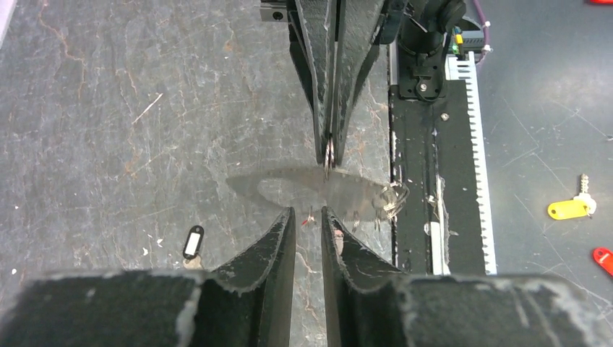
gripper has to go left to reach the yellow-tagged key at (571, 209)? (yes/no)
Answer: No.
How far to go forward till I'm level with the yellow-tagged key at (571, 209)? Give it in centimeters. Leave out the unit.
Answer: 13.9
